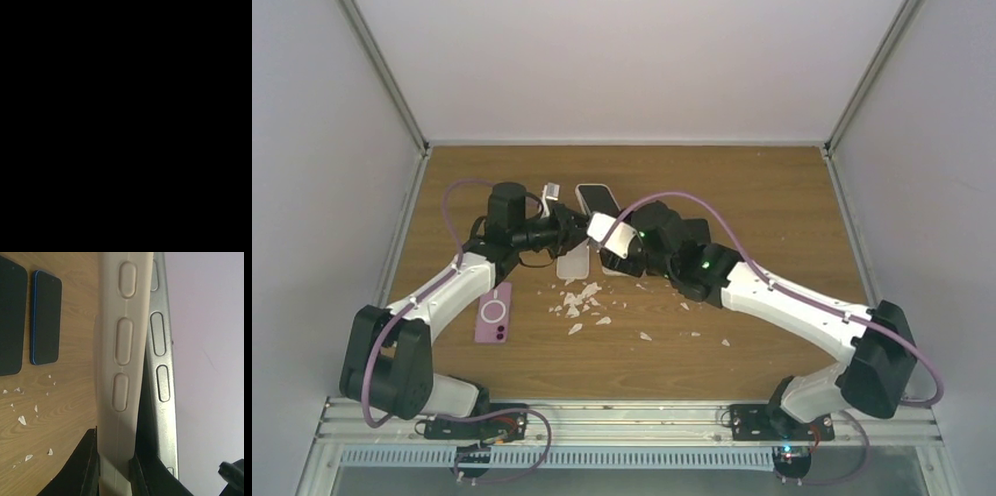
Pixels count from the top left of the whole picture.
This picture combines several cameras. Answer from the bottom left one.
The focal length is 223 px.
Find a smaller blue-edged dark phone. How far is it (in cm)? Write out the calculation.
Position in the image: (46, 318)
Edges: (44, 364), (46, 273)
Apparent size = sqrt((46 - 44)^2 + (364 - 273)^2) = 91 px
True size ≈ 14.5 cm
Distance from the camera = focal length * true size / apparent size = 223 * 14.5 / 91 = 35.5 cm
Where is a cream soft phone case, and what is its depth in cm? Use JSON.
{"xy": [122, 337], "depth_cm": 5.3}
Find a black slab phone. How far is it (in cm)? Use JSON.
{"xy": [1, 315], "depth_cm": 27.3}
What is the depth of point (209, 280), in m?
0.69
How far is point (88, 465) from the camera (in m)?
0.06
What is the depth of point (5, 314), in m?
0.28
